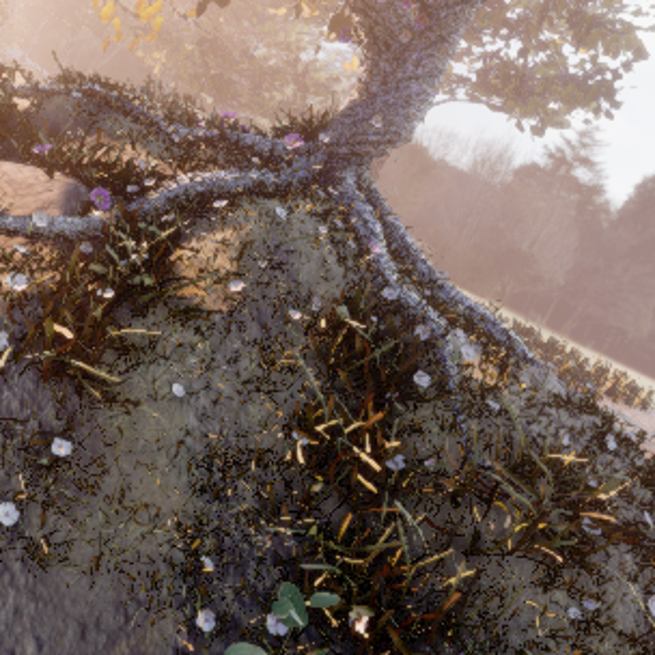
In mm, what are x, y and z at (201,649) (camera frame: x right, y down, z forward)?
(-1372, 3290, 7611)

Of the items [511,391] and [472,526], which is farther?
[511,391]

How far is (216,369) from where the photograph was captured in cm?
970

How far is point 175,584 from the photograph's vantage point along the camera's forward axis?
7.79 m

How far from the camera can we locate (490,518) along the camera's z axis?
935cm

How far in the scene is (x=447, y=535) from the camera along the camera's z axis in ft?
30.2

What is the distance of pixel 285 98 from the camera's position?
2082 inches

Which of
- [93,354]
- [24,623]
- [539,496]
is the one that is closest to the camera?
[24,623]

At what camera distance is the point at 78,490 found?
308 inches

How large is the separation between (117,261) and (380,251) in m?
4.93

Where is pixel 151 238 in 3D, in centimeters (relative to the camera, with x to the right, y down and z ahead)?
(-283, -145, 1065)

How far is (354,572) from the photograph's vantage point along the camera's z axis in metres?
8.28

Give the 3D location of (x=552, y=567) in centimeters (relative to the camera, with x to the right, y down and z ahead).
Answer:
(261, 279, 925)

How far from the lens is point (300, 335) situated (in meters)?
11.0

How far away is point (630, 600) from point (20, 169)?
419 inches

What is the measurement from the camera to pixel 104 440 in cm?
818

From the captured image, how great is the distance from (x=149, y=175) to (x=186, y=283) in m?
3.09

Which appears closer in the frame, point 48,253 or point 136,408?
point 136,408

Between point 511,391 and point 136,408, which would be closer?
point 136,408

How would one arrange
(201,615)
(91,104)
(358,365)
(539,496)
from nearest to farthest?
(201,615) → (539,496) → (358,365) → (91,104)

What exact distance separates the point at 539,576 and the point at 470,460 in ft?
5.09

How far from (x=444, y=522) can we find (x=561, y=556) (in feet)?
4.25

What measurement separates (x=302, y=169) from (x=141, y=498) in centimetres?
842
